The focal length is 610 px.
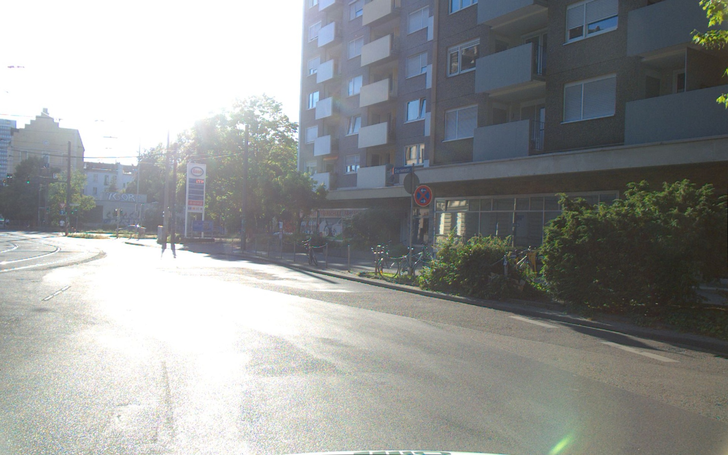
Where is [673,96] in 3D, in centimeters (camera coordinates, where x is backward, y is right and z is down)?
(-1824, 903, -363)

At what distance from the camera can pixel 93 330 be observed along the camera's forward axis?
906 centimetres

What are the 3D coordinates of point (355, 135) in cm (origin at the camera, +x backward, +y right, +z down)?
(-4527, -111, -621)

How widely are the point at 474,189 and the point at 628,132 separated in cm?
796

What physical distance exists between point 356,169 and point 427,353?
38.0 meters

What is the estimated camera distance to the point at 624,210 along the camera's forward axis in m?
12.7

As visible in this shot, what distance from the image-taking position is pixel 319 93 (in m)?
50.0

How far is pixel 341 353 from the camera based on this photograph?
7.51m

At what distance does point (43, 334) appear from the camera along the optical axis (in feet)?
27.4

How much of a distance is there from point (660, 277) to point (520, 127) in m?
13.1

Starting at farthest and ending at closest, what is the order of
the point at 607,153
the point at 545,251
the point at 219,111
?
the point at 219,111 → the point at 607,153 → the point at 545,251

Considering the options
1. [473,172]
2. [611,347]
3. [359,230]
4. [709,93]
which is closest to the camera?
[611,347]

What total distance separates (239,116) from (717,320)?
58.7m

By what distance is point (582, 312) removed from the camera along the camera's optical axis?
11.9 metres

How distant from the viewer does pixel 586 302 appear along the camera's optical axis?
39.2ft

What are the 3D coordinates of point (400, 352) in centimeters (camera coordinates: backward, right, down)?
(-788, 39, 158)

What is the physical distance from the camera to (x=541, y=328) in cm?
1027

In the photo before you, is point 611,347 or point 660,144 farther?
point 660,144

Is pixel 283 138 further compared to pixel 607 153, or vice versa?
pixel 283 138

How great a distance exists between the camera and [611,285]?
11513 millimetres

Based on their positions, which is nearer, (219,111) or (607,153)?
(607,153)

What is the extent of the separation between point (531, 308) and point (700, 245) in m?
3.32

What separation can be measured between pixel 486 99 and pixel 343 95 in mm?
22501
